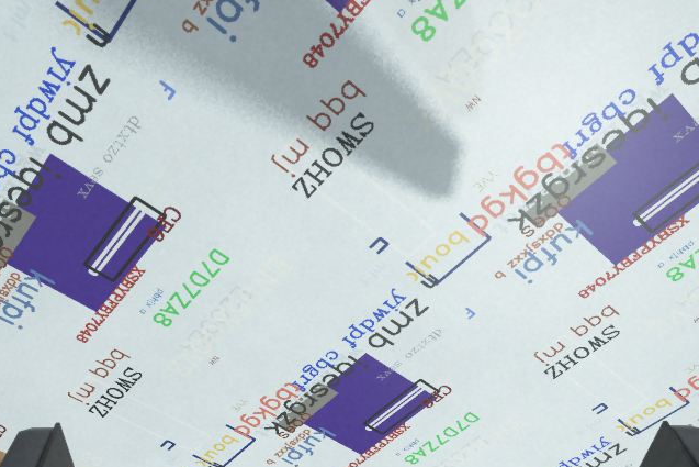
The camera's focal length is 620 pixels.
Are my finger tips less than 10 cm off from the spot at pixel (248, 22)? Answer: yes
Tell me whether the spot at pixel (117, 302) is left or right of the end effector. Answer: left
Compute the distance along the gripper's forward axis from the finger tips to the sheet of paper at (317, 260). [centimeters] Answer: 5.1 cm
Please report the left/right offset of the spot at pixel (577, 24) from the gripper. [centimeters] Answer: right by 3.9 cm
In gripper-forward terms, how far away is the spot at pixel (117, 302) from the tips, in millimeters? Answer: 51 mm
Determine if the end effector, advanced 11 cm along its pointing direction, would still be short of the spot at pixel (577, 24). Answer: no
